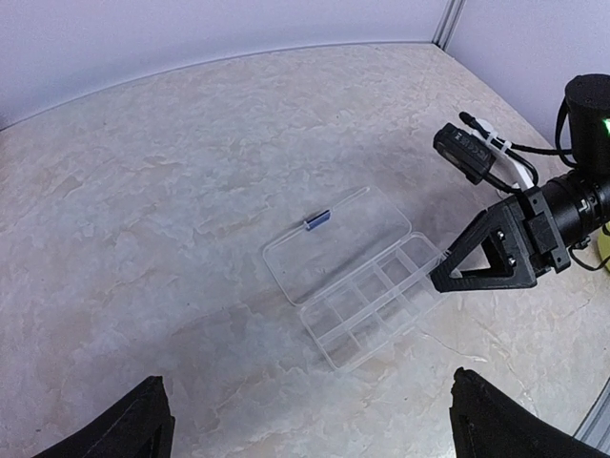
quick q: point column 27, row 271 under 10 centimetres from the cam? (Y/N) N
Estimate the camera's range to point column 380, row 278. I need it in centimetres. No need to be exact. 31 centimetres
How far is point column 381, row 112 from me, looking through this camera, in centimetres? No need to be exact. 47 centimetres
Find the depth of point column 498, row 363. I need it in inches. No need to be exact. 11 inches
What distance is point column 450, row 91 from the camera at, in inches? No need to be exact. 22 inches
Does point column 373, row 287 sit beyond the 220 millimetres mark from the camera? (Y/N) Y
